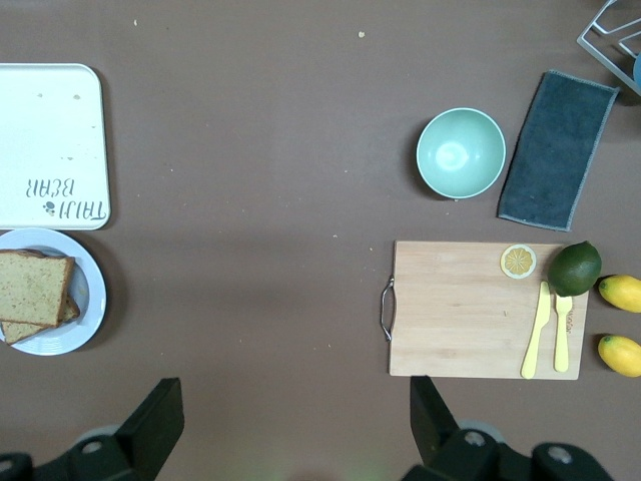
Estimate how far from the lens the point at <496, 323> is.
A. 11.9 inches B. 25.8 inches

B

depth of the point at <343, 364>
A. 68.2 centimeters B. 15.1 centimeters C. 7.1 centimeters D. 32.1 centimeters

A

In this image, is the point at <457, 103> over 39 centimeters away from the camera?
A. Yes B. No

A

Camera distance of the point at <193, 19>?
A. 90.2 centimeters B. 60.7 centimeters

B

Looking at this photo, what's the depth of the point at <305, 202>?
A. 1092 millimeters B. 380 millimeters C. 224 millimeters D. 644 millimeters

D

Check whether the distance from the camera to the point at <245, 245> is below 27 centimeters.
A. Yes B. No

B

